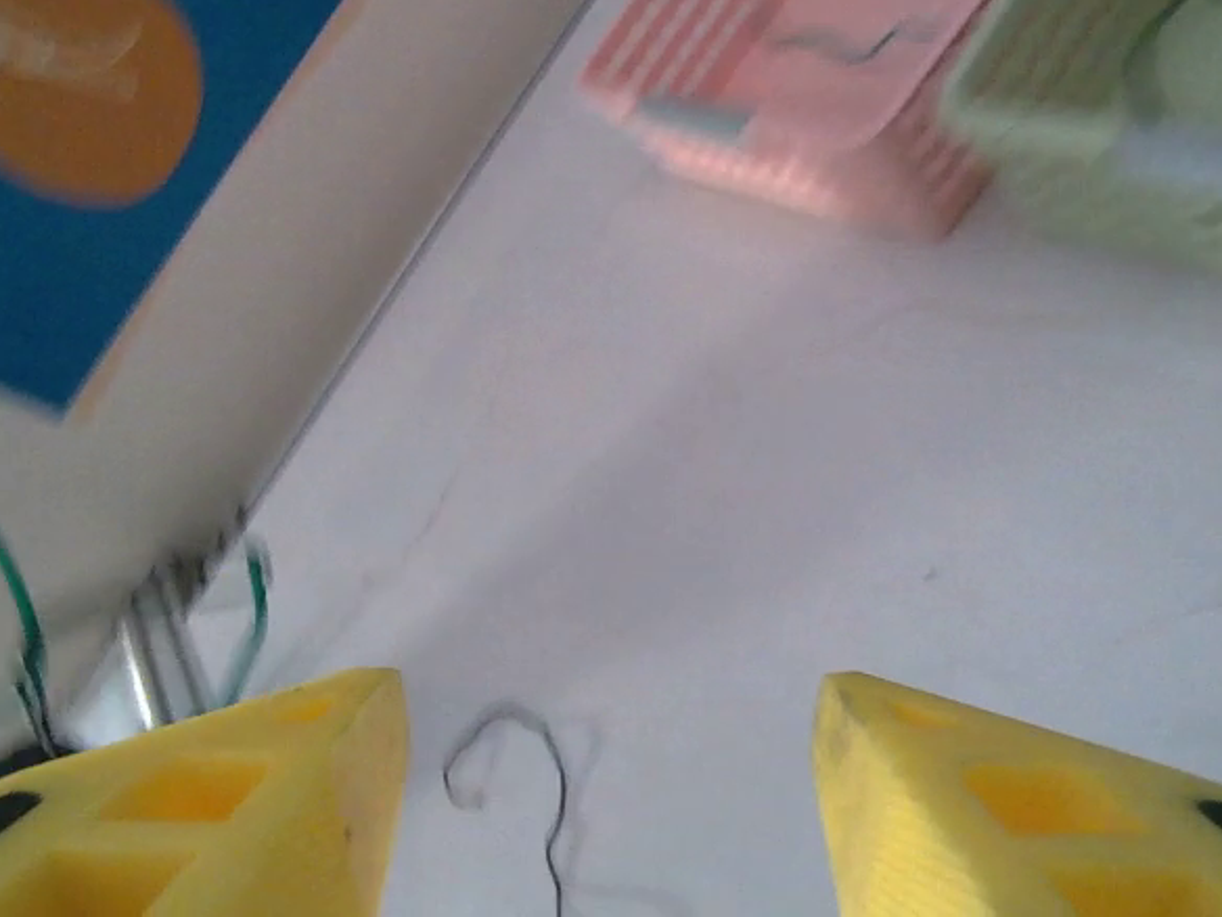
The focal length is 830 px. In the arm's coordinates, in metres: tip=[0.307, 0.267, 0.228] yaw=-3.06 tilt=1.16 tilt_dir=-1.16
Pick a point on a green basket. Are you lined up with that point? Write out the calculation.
Green basket: pixel (1036, 91)
Going straight down, the gripper lands at: (1047, 859)
Offset right in the picture ≈ 0.073 m
Offset up in the picture ≈ 0.247 m
Picture right, in the arm's axes = (cos(yaw), sin(yaw)) = (cos(-3.06), sin(-3.06)) = (-0.997, -0.082)
Picture up, in the arm's axes = (-sin(yaw), cos(yaw)) = (0.082, -0.997)
Move = offset right × picture right + offset up × picture up = 0.073 × (-0.997, -0.082) + 0.247 × (0.082, -0.997) = (-0.053, -0.252) m
Goal = tip + move = (0.307, 0.267) + (-0.053, -0.252) = (0.254, 0.015) m
Length of the move = √((-0.053)² + (-0.252)²) = 0.258 m
Lined up (within 0.02 m)? 0.258 ≥ 0.02, so no
